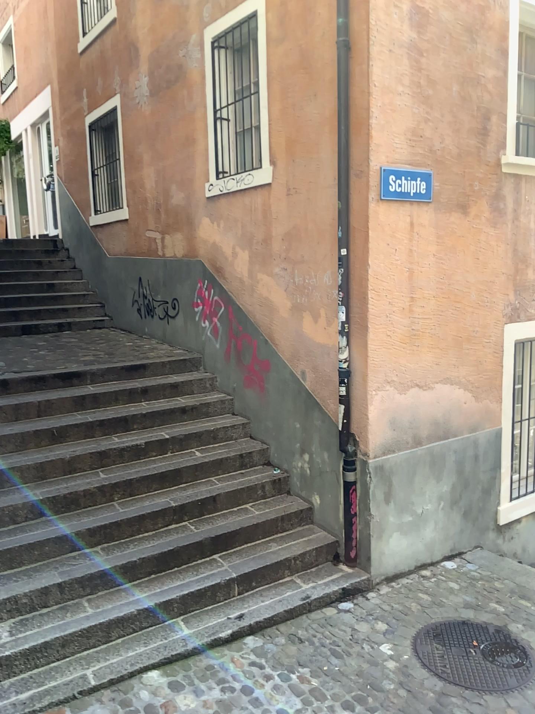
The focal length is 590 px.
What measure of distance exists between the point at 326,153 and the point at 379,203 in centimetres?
57

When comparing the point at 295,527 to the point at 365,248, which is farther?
the point at 295,527

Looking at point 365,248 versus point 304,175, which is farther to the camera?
point 304,175

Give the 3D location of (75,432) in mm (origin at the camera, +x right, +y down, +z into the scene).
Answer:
(-1585, 634, 4855)

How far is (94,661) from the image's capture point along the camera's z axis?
3.38 m

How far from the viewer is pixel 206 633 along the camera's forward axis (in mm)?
3670

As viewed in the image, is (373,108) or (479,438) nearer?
(373,108)

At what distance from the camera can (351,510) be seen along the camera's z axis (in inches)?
169

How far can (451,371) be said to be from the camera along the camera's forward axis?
15.3 ft

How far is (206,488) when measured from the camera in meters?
4.73

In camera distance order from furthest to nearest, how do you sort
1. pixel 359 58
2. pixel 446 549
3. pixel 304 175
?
pixel 446 549
pixel 304 175
pixel 359 58

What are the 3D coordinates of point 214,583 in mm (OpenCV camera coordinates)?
(-364, 1532, 3984)

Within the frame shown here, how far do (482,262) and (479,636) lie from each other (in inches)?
108

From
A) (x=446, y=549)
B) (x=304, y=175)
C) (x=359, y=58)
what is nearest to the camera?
(x=359, y=58)

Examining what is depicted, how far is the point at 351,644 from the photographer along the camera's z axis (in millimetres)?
3641

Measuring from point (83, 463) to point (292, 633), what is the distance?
2.02 m

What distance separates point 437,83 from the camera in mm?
4230

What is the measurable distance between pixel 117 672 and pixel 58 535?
1026mm

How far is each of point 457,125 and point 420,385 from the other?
194 cm

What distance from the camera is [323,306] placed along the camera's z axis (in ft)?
14.6

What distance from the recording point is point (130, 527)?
13.9 ft

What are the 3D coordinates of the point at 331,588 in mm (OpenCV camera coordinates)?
(444, 1644, 4172)

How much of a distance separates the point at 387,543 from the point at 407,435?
2.73 ft
